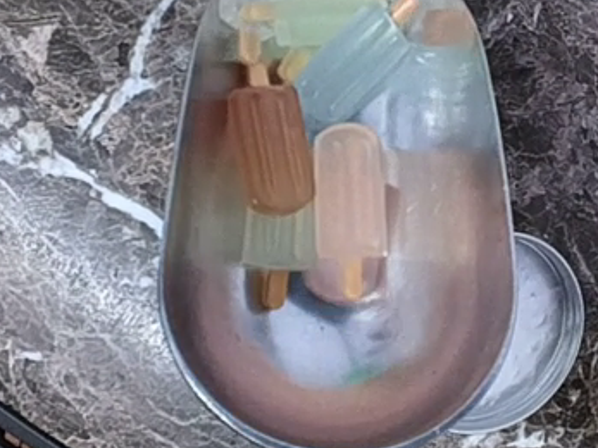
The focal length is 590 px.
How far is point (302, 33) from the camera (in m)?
0.11
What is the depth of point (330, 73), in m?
0.11
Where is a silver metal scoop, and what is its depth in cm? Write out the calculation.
Pixel: (340, 388)
Edges: (160, 288), (509, 330)
Size in pixels = √((509 − 160)² + (330 − 288)²) = 352 px
True size ≈ 5.8 cm
Depth = focal length × true size ÷ size in pixels = 590 × 5.8 ÷ 352 = 9.7 cm
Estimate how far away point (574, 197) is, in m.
0.24
